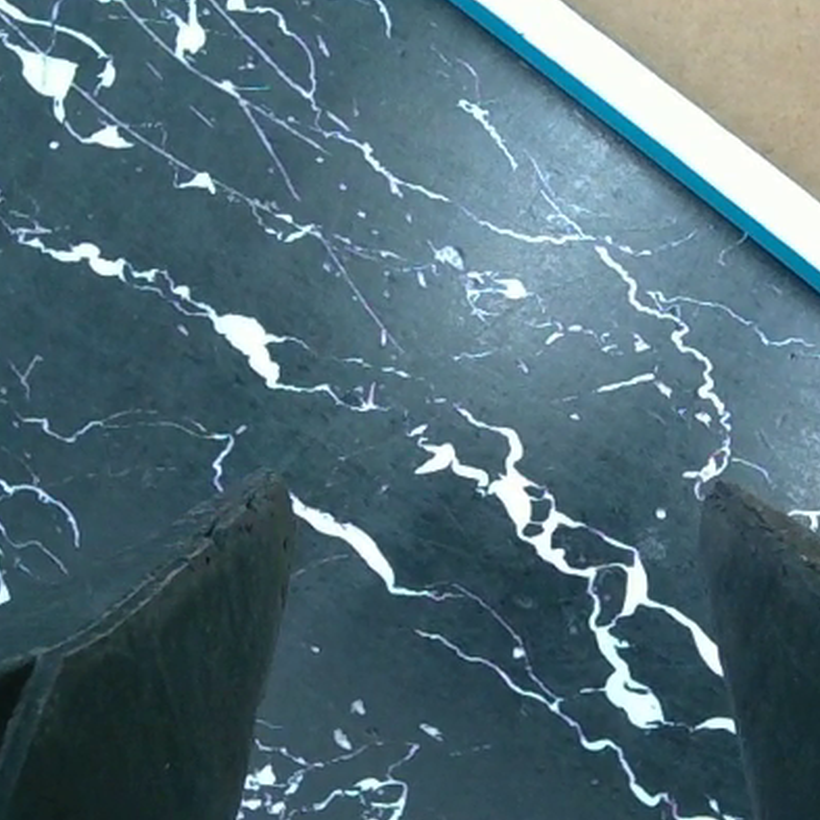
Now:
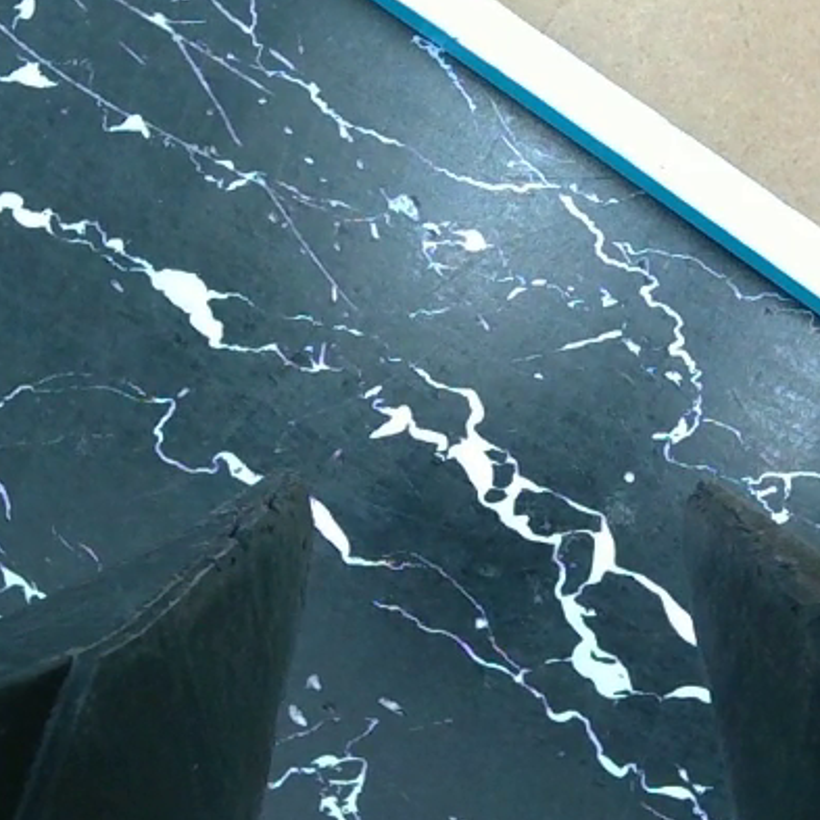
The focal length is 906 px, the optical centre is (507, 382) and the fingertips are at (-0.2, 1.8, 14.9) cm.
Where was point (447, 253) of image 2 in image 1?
[489, 300]
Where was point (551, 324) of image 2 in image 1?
[587, 367]
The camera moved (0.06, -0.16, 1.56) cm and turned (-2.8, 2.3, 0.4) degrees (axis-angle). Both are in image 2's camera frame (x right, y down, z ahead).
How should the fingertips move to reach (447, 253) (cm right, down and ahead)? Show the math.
In image 1: (489, 300)
Lens distortion: small
Without the rotation = (489, 300) rotated by (2.8, -2.3, -0.4) degrees = (452, 255)
Shift in x = 452 − 447 = 5 px, too small to triangulate
Estimated depth ≈ 26.0 cm
Right of the camera = (x − centre x) × depth / focal length = (447 − 507) × 26.0 / 906 = -1.7 cm
Down from the camera = (y − centre y) × depth / focal length = (253 − 382) × 26.0 / 906 = -3.7 cm
Offset = (right, down, depth) − fingertips = (-1.7, -3.7, 26.0) − (-0.2, 1.8, 14.9) = (-1.5, -5.5, 11.1) cm
Is that point where the fingertips would close? no
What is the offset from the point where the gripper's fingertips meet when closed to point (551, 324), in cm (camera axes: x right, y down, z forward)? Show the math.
In image 1: (587, 367)
Lens distortion: small
Without the rotation = (587, 367) rotated by (2.8, -2.3, -0.4) degrees = (550, 322)
Shift in y = 322 − 324 = -2 px, too small to triangulate
Estimated depth ≈ 26.0 cm
Right of the camera = (x − centre x) × depth / focal length = (551 − 507) × 26.0 / 906 = 1.3 cm
Down from the camera = (y − centre y) × depth / focal length = (324 − 382) × 26.0 / 906 = -1.7 cm
Offset = (right, down, depth) − fingertips = (1.3, -1.7, 26.0) − (-0.2, 1.8, 14.9) = (1.5, -3.5, 11.1) cm
Is that point where the fingertips would close? no
